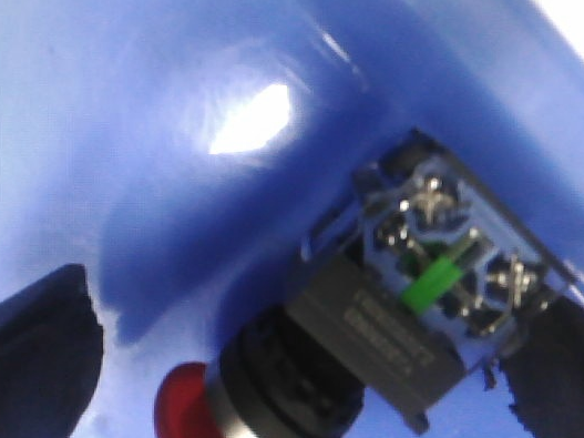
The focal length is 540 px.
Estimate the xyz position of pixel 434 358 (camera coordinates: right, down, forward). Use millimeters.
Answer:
(25, 24, 95)

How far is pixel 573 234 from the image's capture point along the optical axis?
110mm

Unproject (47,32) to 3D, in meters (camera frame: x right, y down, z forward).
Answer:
(-0.052, -0.040, 0.115)

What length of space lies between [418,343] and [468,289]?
13mm

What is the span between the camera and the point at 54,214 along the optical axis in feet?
0.42

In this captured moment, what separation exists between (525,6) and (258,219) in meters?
0.07

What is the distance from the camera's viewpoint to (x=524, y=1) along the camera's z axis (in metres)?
0.09

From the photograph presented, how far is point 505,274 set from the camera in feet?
0.30

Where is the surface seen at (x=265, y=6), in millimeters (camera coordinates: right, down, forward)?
(-5, -44, 110)

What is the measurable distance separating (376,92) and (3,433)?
8.6cm

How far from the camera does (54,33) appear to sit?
0.378 ft

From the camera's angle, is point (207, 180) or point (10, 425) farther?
point (207, 180)

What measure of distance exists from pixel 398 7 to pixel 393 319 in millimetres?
56

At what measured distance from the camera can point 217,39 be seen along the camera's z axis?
0.11m

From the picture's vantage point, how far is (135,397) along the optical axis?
0.14 metres

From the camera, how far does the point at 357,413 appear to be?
108 mm

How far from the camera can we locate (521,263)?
91 mm

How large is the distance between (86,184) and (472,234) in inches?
3.35

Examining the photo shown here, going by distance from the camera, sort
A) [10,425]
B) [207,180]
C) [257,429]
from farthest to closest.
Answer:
[207,180]
[257,429]
[10,425]

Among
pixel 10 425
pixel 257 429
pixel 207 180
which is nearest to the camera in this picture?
pixel 10 425

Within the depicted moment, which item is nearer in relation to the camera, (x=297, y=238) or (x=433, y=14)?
(x=433, y=14)

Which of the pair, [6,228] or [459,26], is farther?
[6,228]

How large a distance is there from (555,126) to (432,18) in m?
0.03
